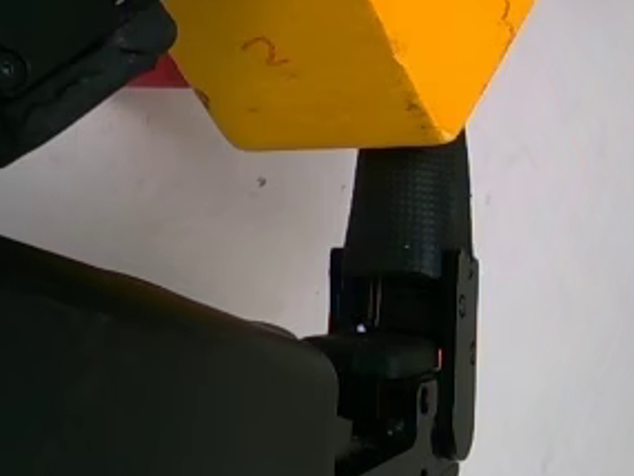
viewer distance to the spot at (260, 164) (m): 0.273
proximity winner the spot at (38, 355) vs the spot at (486, 344): spot at (38, 355)
camera-to-spot at (599, 69) distance (m): 0.414
distance the spot at (508, 401) to the spot at (508, 373) (m): 0.014
camera-to-spot at (508, 401) distance (m): 0.399
